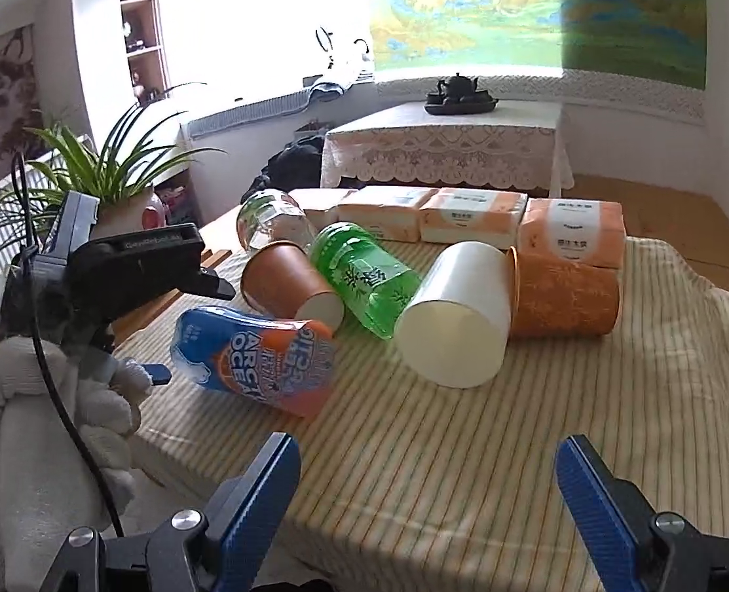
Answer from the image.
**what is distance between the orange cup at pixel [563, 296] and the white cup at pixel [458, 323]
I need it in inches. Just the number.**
3

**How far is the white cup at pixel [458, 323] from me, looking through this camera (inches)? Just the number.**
10

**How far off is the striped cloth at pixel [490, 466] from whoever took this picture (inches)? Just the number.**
9

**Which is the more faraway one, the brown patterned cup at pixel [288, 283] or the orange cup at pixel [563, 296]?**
brown patterned cup

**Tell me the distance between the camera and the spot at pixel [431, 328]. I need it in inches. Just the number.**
10

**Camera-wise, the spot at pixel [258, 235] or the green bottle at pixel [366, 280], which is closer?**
green bottle at pixel [366, 280]

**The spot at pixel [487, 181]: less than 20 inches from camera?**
no

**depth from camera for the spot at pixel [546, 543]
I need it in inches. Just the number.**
7

